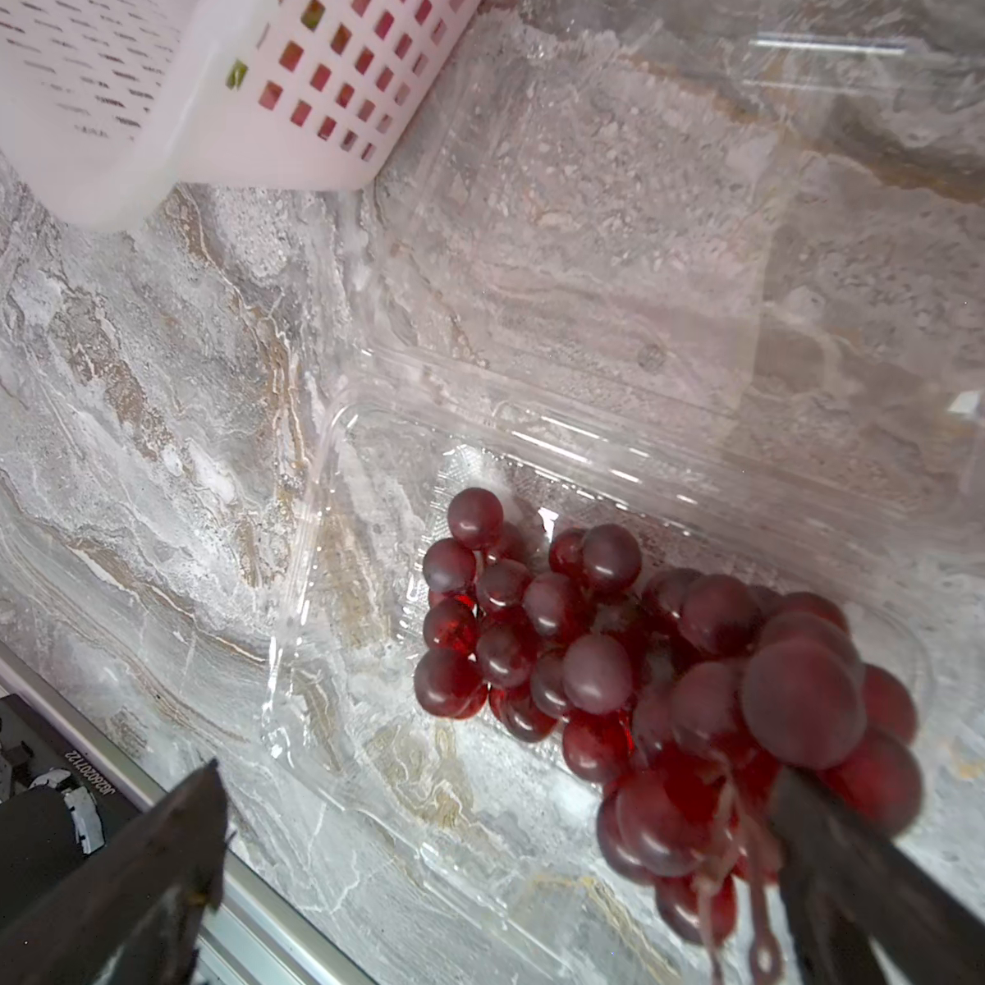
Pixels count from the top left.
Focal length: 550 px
For the fingers to point straight at the container at pixel (x=123, y=97), how much horizontal and vertical travel is needed, in centimetres? Round it.
left 12 centimetres; up 11 centimetres

How far does the camera sit from the container at pixel (x=123, y=97), in centimetres? Round it.
roughly 18 centimetres

